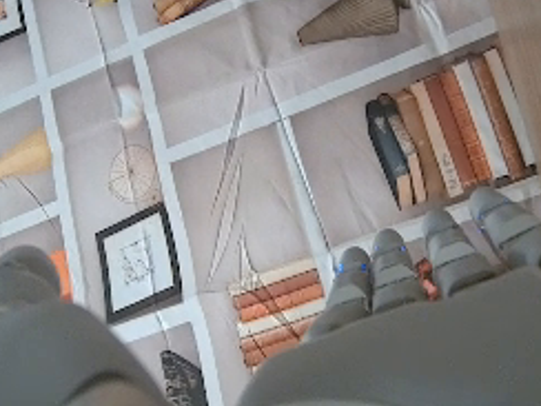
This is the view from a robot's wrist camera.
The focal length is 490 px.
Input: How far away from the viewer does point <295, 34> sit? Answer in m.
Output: It's about 0.592 m away.
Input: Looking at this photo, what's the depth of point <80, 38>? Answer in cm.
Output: Point <80, 38> sits about 69.1 cm away.
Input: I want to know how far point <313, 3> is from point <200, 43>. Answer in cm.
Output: I'd say 15.0 cm.
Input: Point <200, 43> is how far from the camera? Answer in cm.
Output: The depth is 63.2 cm.
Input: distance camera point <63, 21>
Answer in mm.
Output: Depth: 705 mm.
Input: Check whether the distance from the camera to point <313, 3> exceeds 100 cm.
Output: Nope
